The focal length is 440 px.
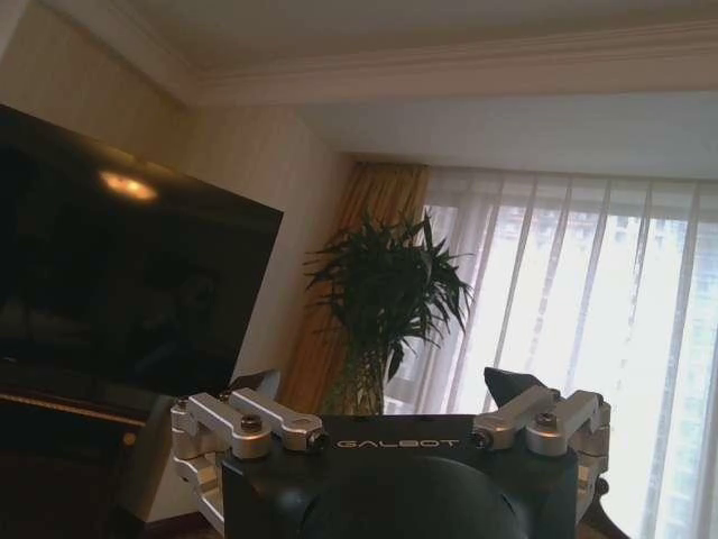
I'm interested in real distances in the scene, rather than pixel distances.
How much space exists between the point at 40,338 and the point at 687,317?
275.7cm

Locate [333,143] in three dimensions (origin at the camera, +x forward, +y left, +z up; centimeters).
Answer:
(264.3, 16.2, 78.1)

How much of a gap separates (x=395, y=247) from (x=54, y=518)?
158.5 cm

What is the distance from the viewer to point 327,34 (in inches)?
80.11

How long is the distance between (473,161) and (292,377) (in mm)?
1632

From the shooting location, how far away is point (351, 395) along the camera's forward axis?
1.846 meters

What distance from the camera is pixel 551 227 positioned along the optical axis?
2402 mm

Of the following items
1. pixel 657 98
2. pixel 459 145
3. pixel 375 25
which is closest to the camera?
pixel 657 98

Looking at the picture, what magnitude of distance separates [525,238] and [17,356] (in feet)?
7.879

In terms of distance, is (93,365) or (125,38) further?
(125,38)

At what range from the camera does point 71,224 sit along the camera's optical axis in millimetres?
1733

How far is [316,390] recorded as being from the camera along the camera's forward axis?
254.2cm

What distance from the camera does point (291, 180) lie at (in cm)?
242.3

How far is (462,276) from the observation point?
253.6 cm

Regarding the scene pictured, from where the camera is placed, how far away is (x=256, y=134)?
2.356 metres

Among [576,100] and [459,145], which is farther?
[459,145]

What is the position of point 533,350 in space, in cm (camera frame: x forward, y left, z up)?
(225.8, -88.7, -39.7)

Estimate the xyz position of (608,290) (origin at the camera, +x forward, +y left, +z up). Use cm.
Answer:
(219.2, -123.9, -8.4)

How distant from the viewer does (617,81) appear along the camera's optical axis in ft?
5.144

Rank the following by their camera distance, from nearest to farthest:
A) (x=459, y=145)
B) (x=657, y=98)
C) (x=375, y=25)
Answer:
1. (x=657, y=98)
2. (x=375, y=25)
3. (x=459, y=145)

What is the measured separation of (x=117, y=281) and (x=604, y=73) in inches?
80.02

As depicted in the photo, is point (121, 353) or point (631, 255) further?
point (631, 255)

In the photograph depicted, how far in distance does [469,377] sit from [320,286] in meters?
1.008
